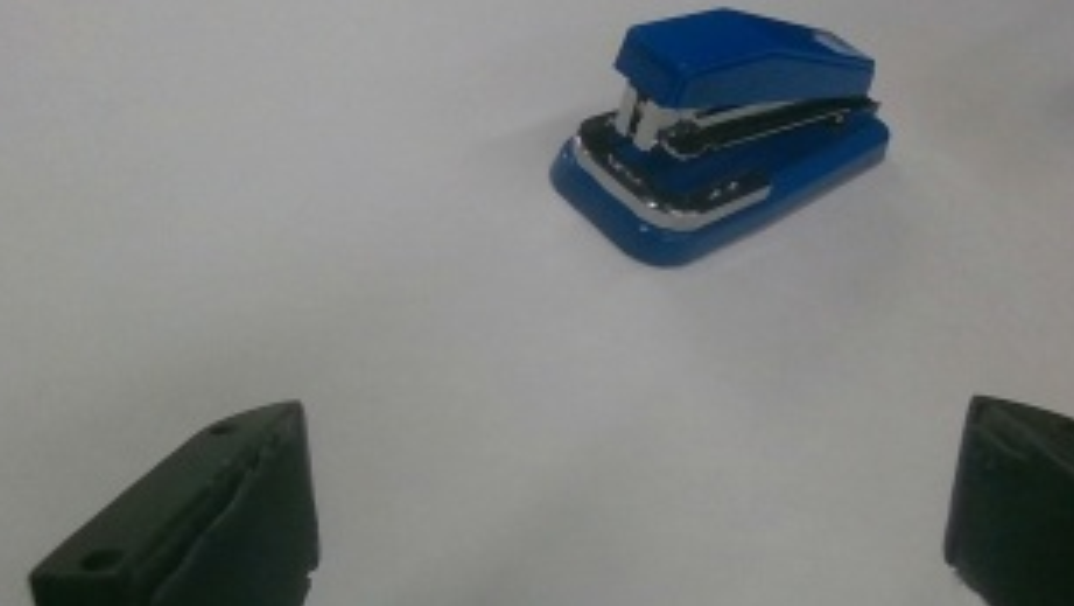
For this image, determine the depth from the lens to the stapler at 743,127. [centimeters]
around 24 cm
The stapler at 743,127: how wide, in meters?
around 0.07 m
